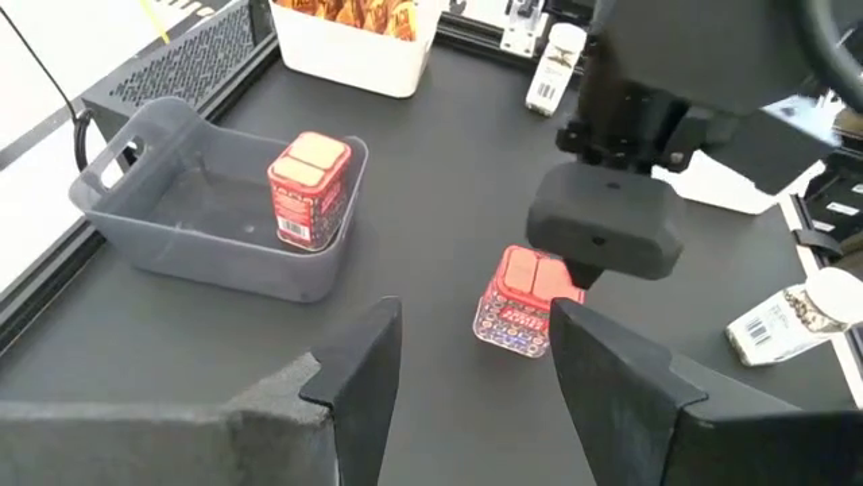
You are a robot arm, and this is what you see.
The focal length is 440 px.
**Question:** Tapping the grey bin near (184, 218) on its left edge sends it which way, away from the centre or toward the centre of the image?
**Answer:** toward the centre

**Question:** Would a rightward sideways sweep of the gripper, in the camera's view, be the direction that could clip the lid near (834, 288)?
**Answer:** yes

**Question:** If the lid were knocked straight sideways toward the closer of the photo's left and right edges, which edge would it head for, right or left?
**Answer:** right

